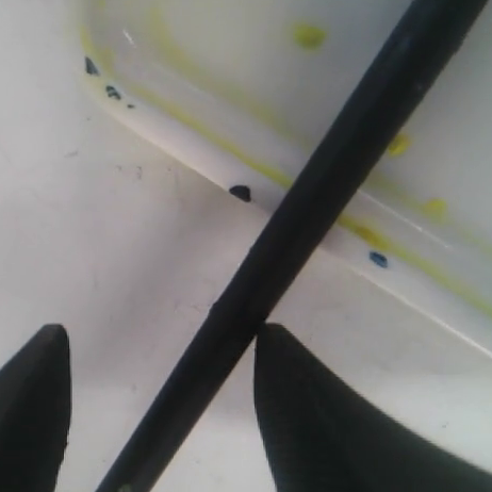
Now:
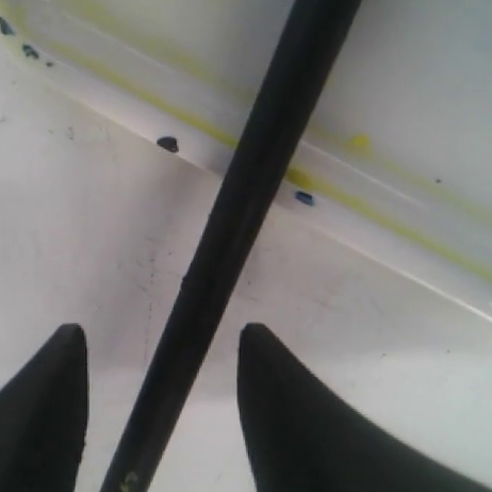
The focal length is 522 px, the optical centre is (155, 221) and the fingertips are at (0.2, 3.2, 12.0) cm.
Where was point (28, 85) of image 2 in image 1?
[102, 123]
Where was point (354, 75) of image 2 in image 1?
[435, 139]
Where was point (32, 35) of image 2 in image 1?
[116, 77]
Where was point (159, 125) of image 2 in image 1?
[233, 173]
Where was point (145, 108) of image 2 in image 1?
[220, 155]
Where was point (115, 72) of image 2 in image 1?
[193, 119]
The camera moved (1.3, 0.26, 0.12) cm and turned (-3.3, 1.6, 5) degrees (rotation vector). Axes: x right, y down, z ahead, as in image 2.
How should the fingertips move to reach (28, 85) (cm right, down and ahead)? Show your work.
In image 1: (102, 123)
Lens distortion: small
Corrected for the turn = (102, 123) rotated by (3.3, -1.6, -5) degrees = (77, 97)
Shift in x = 77 - 28 = 49 px
Pixels from centre = 77 - 155 = -78 px
Depth = (focal length * move right - pixels from centre * move ahead) / shift = (522 * 1.3 - (-78) * 0.12) / 49 = (678.6 - (-9.36)) / 49 = 687.96 / 49 = 14.0 cm
Right of the camera = (x - centre x) * depth / focal length = (28 - 155) * 14.0 / 522 = -3.4 cm
Down from the camera = (y - centre y) * depth / focal length = (85 - 221) * 14.0 / 522 = -3.6 cm
Offset = (right, down, depth) - fingertips = (-3.4, -3.6, 14.0) - (0.2, 3.2, 12.0) = (-3.6, -6.8, 2.0) cm
Between the fingers? no
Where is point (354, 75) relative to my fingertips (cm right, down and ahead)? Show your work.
In image 1: (435, 139)
Lens distortion: small
Corrected for the turn = (435, 139) rotated by (3.3, -1.6, -5) degrees = (410, 86)
Shift in x = 410 - 354 = 56 px
Pixels from centre = 410 - 155 = 255 px
Depth = (focal length * move right - pixels from centre * move ahead) / shift = (522 * 1.3 - 255 * 0.12) / 56 = (678.6 - 30.6) / 56 = 648 / 56 = 11.6 cm
Right of the camera = (x - centre x) * depth / focal length = (354 - 155) * 11.6 / 522 = 4.4 cm
Down from the camera = (y - centre y) * depth / focal length = (75 - 221) * 11.6 / 522 = -3.2 cm
Offset = (right, down, depth) - fingertips = (4.4, -3.2, 11.6) - (0.2, 3.2, 12.0) = (4.2, -6.4, -0.4) cm
Between the fingers? no
